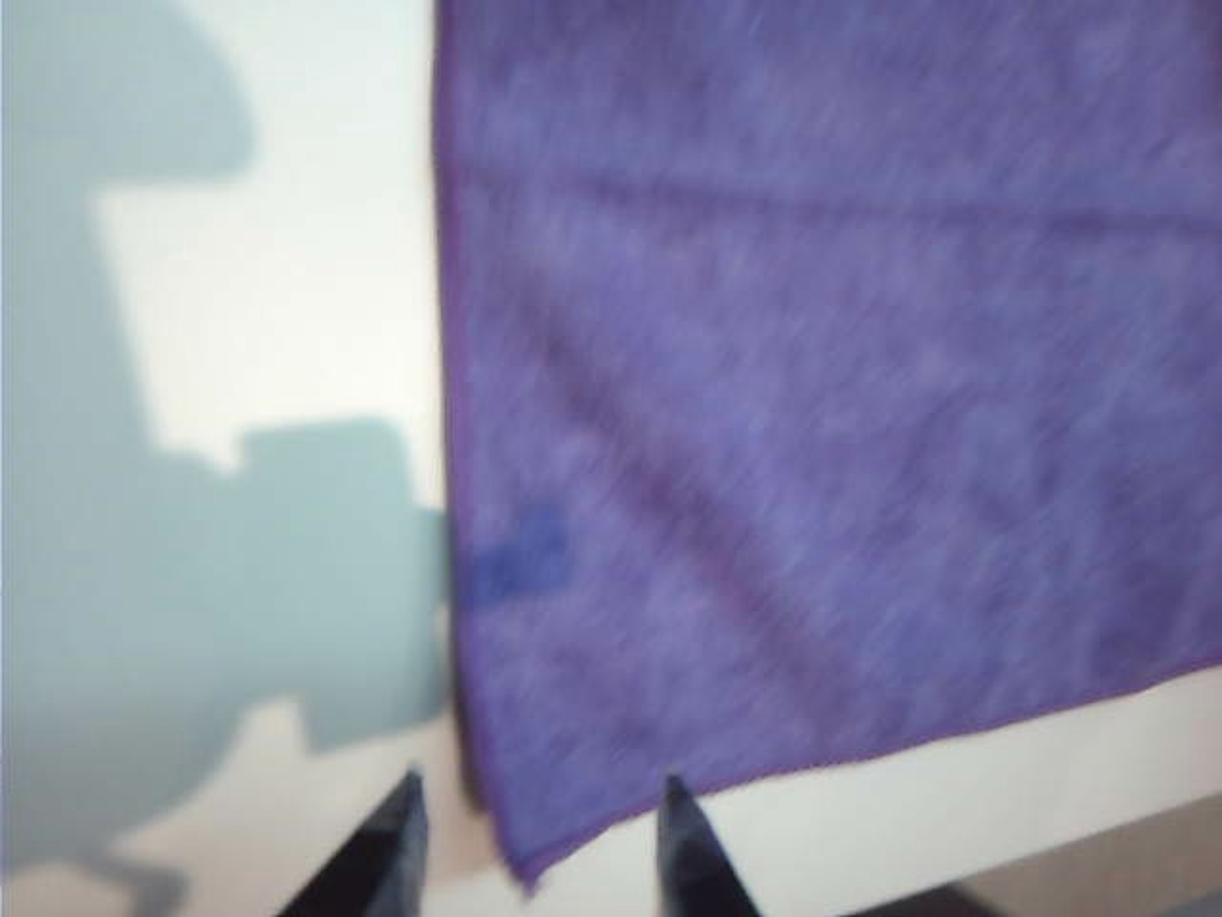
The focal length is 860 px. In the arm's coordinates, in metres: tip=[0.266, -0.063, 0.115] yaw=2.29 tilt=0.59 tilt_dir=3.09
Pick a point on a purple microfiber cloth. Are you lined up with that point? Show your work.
Purple microfiber cloth: at (833, 291)
Where the gripper would land: (401, 615)
Gap right in the picture ≈ 0.098 m
Gap up in the picture ≈ 0.068 m
Picture right, in the arm's axes = (cos(yaw), sin(yaw)) = (cos(2.29), sin(2.29)) = (-0.659, 0.752)
Picture up, in the arm's axes = (-sin(yaw), cos(yaw)) = (-0.752, -0.659)
Move = gap right × picture right + gap up × picture up = 0.098 × (-0.659, 0.752) + 0.068 × (-0.752, -0.659) = (-0.116, 0.029) m
Target = tip + move = (0.266, -0.063) + (-0.116, 0.029) = (0.150, -0.034) m
Length of the move = √((-0.116)² + 0.029²) = 0.120 m
Lined up (within 0.02 m)? 0.120 ≥ 0.02, so no
